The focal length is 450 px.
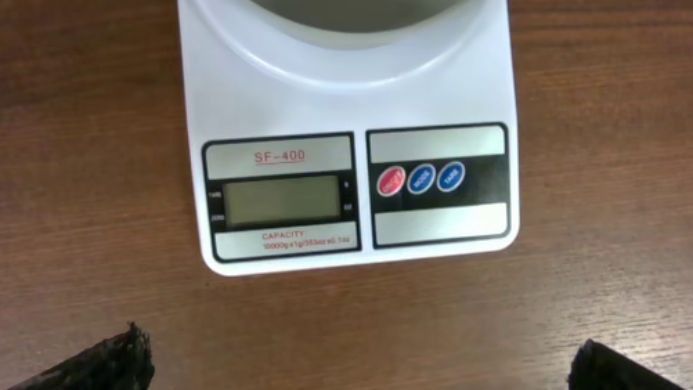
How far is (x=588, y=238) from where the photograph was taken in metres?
0.235

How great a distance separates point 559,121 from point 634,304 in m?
0.109

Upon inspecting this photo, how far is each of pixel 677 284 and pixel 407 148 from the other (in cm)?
17.3

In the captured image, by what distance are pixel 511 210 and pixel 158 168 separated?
174 millimetres

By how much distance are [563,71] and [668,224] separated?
10.4cm

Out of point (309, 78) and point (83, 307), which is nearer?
point (309, 78)

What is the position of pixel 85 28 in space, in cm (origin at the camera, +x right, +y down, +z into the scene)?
(-12.7, -8.1, 22.4)

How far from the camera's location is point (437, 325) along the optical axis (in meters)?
0.229

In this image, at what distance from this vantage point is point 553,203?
0.235 meters

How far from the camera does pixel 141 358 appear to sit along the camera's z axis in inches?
3.68

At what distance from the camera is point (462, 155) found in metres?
0.212

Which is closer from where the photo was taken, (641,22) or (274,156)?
(274,156)

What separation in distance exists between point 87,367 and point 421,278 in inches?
6.82

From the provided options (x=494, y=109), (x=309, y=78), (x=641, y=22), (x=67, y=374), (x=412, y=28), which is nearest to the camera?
(x=67, y=374)

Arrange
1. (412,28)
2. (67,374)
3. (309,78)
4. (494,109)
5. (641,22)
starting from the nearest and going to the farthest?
(67,374) < (412,28) < (309,78) < (494,109) < (641,22)

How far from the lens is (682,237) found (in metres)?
0.239

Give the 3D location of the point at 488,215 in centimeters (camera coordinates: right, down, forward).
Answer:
(7.0, 1.0, 21.5)

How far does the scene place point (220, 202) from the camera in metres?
0.206

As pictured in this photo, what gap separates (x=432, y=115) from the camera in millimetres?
210

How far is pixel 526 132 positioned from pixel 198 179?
0.548 feet

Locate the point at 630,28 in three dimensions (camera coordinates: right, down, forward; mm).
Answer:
(158, -93, 241)

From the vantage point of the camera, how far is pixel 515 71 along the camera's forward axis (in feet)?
0.775

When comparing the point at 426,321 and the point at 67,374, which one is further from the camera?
the point at 426,321
